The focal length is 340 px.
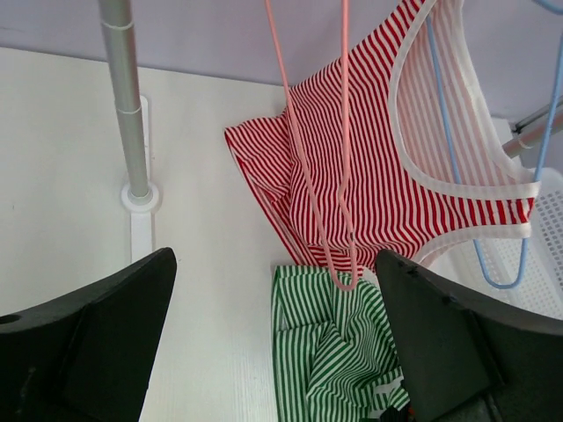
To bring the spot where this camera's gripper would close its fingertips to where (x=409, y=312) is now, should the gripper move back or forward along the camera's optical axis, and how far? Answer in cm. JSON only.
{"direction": "back", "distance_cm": 3.6}

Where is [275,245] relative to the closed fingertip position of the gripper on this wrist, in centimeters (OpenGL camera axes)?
(-1.0, -3.4, -43.5)

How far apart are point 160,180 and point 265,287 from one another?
0.806 ft

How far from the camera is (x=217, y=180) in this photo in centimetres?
59.4

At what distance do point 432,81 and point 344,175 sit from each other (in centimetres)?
16.9

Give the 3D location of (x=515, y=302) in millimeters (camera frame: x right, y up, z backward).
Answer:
(466, -178, -680)

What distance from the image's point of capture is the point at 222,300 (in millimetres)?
530

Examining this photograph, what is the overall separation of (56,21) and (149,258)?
0.593 metres

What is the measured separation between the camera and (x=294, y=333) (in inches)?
21.00

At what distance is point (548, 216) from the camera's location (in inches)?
28.16

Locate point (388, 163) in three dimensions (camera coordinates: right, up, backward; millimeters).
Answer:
(131, 62, -425)

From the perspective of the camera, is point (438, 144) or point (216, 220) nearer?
point (438, 144)

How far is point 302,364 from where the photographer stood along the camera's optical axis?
51.7 centimetres

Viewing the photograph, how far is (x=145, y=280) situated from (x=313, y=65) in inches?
24.84

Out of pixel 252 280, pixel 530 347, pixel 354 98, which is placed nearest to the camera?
pixel 530 347

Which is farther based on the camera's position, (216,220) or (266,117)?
(266,117)

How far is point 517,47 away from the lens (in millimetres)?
641

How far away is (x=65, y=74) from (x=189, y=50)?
0.702ft

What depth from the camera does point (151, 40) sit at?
1.887 ft

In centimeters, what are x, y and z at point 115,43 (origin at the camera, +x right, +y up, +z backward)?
(-12.0, 12.2, -24.3)

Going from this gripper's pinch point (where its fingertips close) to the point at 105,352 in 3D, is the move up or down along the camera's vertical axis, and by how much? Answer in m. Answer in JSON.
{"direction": "down", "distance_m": 0.017}

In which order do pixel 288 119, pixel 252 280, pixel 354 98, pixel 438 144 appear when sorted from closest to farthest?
pixel 438 144 < pixel 354 98 < pixel 252 280 < pixel 288 119

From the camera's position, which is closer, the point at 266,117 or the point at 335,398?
the point at 335,398

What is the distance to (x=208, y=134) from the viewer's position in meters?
0.619

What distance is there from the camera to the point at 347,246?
0.471 meters

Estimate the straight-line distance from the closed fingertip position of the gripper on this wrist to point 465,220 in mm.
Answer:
258

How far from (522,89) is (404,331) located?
2.868 feet
